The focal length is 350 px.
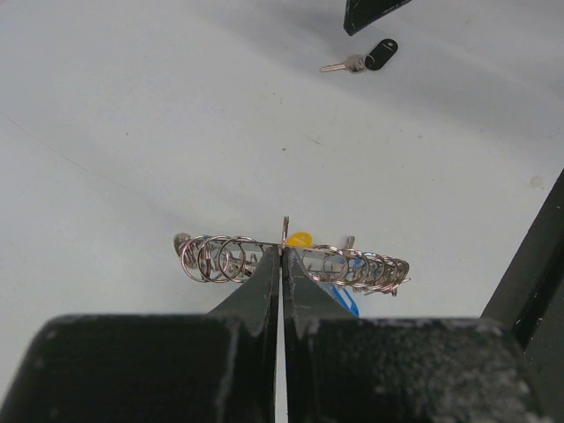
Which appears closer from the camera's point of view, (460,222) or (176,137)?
(460,222)

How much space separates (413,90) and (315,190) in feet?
0.525

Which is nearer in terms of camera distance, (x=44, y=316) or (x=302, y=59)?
(x=44, y=316)

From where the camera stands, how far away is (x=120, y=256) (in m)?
0.348

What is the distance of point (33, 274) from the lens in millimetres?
348

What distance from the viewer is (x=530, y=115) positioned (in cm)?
36.0

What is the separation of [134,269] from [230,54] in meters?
0.269

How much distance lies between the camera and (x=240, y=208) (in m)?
0.353

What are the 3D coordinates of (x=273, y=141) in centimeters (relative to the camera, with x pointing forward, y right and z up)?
(37.3, -1.2, 7.9)

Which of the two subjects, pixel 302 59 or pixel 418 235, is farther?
pixel 302 59

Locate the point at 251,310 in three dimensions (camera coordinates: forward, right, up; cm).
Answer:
(8.3, -0.8, -2.3)

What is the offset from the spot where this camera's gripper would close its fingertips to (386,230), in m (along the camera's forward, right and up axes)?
(0.188, 0.101, 0.002)

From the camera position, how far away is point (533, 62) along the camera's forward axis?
1.235ft

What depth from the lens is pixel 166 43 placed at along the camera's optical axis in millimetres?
421

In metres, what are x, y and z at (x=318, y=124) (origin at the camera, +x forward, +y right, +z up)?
(0.375, 0.037, 0.097)

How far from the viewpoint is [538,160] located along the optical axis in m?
0.346

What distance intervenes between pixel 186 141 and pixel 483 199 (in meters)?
0.316

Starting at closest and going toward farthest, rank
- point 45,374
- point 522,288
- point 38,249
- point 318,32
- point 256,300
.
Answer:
point 45,374, point 256,300, point 522,288, point 38,249, point 318,32

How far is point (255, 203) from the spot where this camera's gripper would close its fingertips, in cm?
20.9

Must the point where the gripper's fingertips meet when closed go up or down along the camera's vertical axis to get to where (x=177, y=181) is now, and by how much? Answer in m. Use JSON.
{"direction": "up", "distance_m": 0.053}

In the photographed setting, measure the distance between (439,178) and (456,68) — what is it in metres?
0.136

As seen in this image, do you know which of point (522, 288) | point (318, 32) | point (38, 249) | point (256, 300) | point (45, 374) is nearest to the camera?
point (45, 374)

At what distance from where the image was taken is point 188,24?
42.7 centimetres

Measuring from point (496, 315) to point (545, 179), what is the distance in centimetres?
14.7

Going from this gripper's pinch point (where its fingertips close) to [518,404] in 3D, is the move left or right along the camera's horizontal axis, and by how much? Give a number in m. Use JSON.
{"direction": "right", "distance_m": 0.022}

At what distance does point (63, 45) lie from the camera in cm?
43.1

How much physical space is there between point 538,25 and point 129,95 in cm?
47.7
